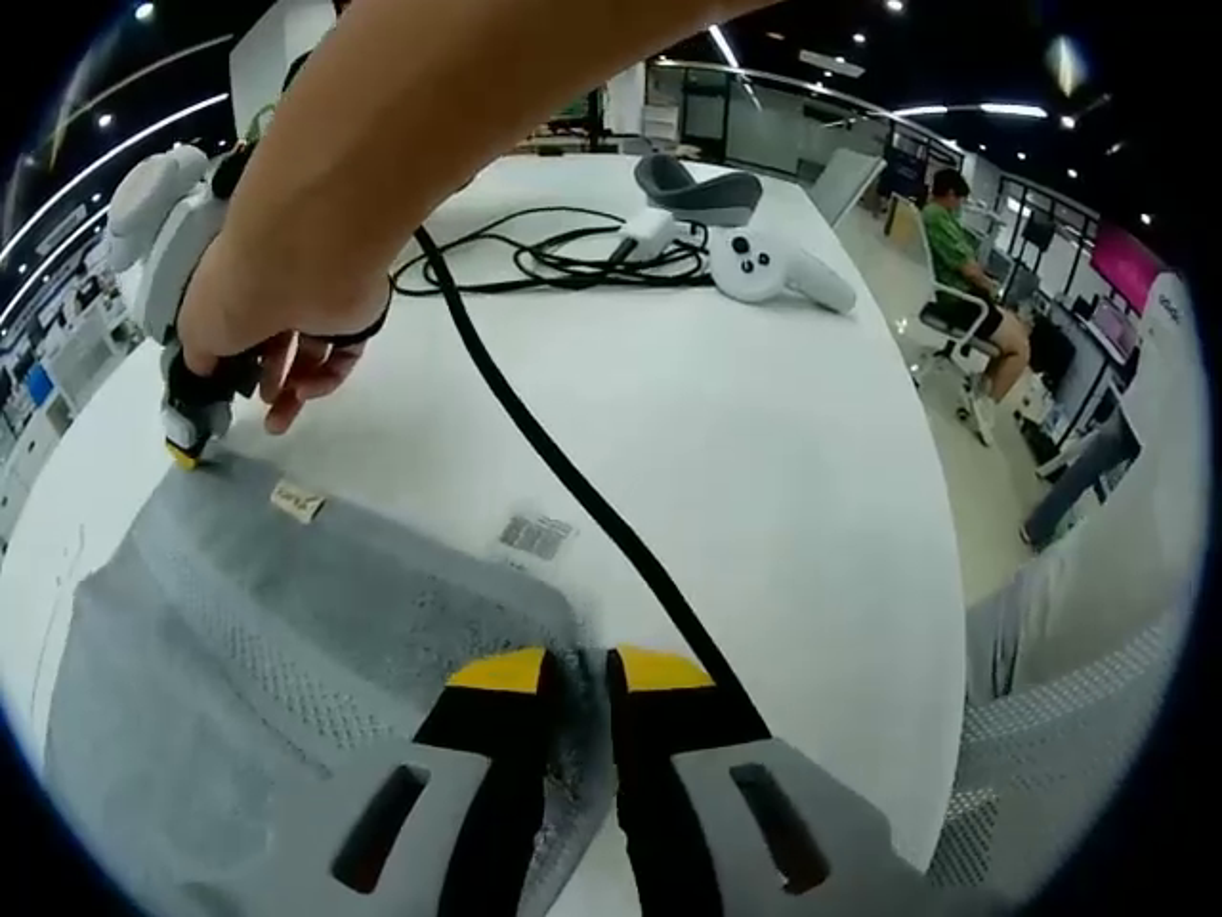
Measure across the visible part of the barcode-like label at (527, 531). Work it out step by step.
Actual size ~ 2.4 cm
Edges: (506, 523), (562, 544)
Size in the image = sqrt((562 - 506)**2 + (544 - 523)**2) = 60 px
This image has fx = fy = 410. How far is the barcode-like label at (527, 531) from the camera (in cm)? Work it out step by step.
Depth = focal length * actual size / size in the image = 410 * 2.4 / 60 = 16.4 cm
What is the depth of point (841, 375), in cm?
23.2
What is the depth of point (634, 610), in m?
0.136
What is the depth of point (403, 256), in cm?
38.4
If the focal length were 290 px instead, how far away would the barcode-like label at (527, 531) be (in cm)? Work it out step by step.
Depth = focal length * actual size / size in the image = 290 * 2.4 / 60 = 11.6 cm
